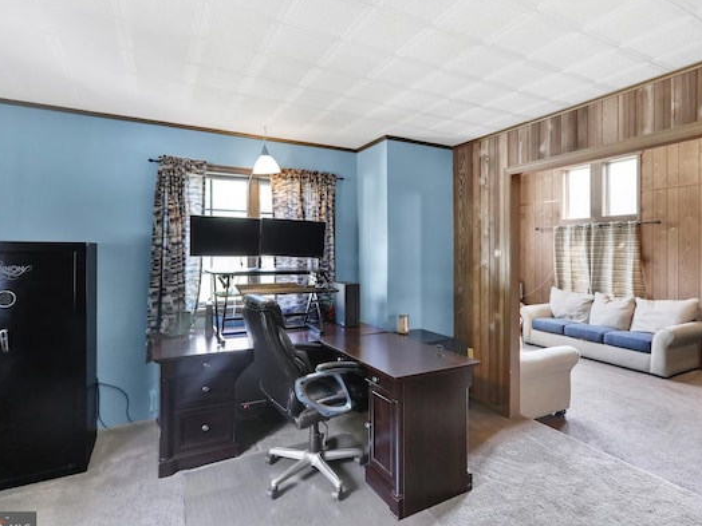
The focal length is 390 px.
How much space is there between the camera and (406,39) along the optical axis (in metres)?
2.04

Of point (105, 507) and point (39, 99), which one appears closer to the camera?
point (105, 507)

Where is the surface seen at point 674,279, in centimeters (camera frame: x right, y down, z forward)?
(435, 21, 499)

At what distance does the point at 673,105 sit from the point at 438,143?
2.01m

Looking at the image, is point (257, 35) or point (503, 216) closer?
point (257, 35)

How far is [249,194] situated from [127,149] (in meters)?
1.03

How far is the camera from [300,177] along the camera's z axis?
382cm

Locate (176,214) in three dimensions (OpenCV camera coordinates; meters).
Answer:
(-1.46, -0.41, 3.36)

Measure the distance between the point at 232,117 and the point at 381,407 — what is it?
2544 millimetres

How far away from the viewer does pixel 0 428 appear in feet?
8.21

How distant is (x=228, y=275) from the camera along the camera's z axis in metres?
3.07

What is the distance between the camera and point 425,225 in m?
3.94

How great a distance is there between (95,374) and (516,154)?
12.8 feet

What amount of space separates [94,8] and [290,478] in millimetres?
2758

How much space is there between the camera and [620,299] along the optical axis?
5.46 m

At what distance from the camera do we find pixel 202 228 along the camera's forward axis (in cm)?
307

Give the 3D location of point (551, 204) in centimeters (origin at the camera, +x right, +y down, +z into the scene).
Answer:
(351, -103, 660)

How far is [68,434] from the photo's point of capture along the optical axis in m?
2.66

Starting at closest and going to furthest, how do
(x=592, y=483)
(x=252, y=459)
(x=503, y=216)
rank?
(x=592, y=483)
(x=252, y=459)
(x=503, y=216)

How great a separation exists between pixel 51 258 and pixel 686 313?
21.0ft

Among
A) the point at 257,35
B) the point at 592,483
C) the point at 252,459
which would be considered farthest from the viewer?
the point at 252,459

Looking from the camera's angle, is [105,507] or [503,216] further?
[503,216]

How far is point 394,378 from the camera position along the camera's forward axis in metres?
2.10
